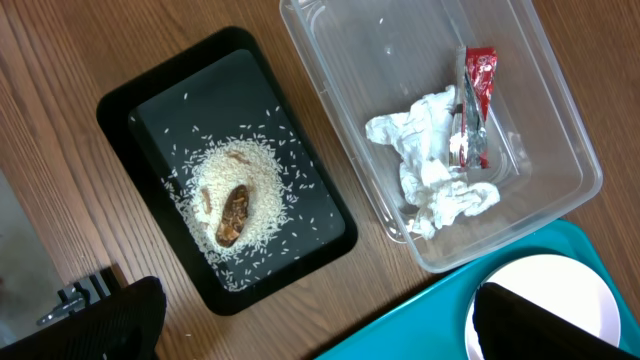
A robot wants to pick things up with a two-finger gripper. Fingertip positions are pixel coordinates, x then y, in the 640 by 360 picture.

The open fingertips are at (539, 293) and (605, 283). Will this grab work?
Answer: No

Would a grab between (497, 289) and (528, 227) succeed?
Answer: No

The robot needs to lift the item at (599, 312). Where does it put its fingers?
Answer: [[544, 312], [577, 252]]

